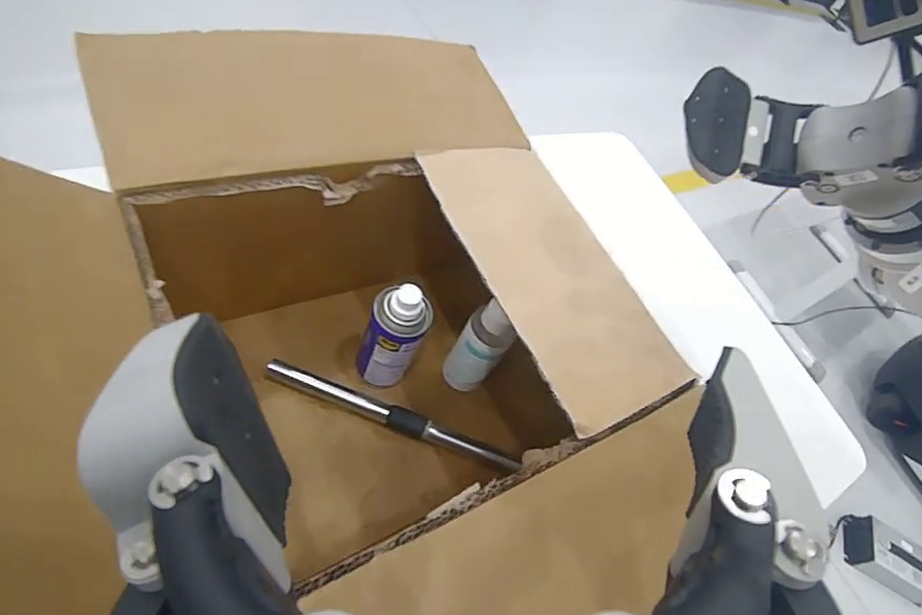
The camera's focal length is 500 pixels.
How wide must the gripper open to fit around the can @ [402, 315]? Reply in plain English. About 0.039 meters, judging by the image.
